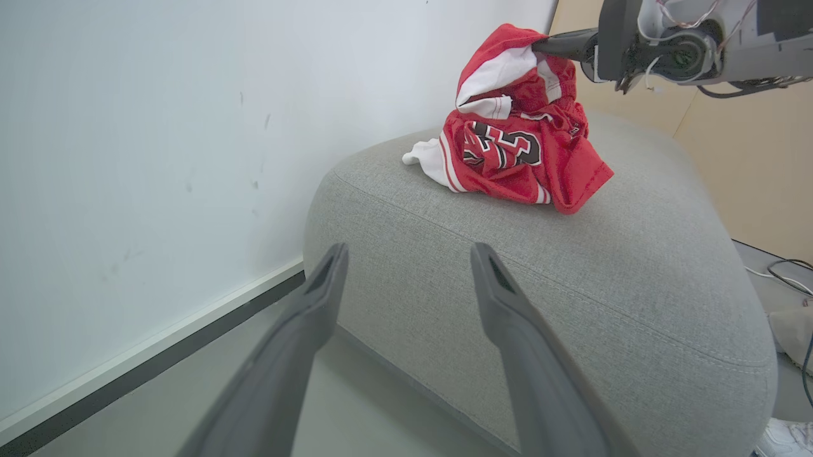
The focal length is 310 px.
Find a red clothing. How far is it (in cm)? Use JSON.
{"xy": [514, 153], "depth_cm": 31.3}
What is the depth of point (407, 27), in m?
0.59
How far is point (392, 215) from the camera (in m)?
0.35
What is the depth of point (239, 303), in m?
0.51
